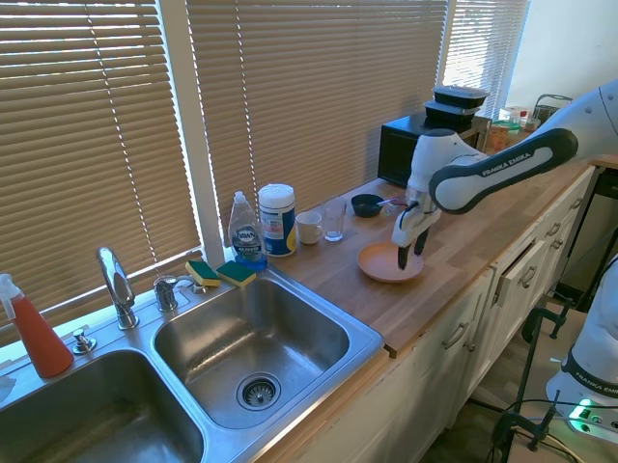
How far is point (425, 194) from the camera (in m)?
0.868
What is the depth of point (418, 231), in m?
0.931
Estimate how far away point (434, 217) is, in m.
0.979
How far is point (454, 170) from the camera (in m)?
0.737
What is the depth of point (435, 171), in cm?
83.6
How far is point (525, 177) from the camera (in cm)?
67.7
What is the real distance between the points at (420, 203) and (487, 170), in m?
0.200
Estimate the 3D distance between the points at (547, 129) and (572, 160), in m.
0.066
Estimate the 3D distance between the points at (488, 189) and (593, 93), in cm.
21.8
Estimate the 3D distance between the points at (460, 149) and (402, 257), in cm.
29.3
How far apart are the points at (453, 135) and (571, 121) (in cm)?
21.7
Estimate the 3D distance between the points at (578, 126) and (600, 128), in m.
0.030
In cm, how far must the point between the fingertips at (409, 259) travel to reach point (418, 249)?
4.2
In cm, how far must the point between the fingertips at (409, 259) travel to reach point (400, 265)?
5.0
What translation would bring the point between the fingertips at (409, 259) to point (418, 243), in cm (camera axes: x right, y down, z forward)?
2.5, -4.3, 0.9
